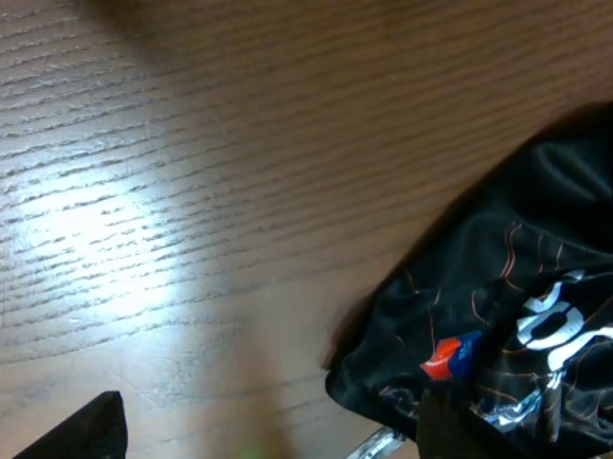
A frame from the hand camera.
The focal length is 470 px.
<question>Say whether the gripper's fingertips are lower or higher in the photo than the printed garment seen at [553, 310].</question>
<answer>lower</answer>
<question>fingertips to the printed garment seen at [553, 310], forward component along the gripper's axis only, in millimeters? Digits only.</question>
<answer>134</answer>
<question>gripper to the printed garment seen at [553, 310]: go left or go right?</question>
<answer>right</answer>
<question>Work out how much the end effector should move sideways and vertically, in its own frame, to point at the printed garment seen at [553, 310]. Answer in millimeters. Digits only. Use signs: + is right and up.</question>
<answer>145, -52</answer>
